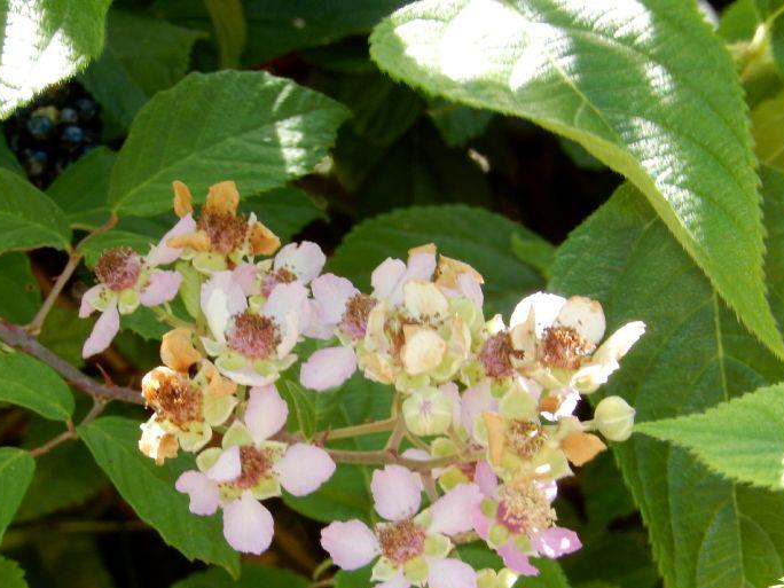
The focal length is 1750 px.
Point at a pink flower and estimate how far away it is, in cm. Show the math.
Position in the image: (253, 472)
Edge pixels: (222, 533), (288, 407)
Size in pixels = √((288 − 222)² + (533 − 407)²) = 142 px
True size ≈ 2.0 cm
Distance = focal length × true size ÷ size in pixels = 1750 × 2.0 ÷ 142 = 24.6 cm
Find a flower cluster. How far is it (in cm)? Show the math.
Position in the image: (439, 416)
Edge pixels: (95, 269), (577, 540)
Size in pixels = √((577 − 95)² + (540 − 269)²) = 553 px
True size ≈ 7.6 cm
Distance = focal length × true size ÷ size in pixels = 1750 × 7.6 ÷ 553 = 24.1 cm
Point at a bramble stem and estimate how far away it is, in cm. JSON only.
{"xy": [2, 332], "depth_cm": 27.3}
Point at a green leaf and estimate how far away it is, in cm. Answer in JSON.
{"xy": [711, 373], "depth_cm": 28.5}
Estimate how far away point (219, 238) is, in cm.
25.3
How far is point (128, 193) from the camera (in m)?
0.289
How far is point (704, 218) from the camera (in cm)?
25.8
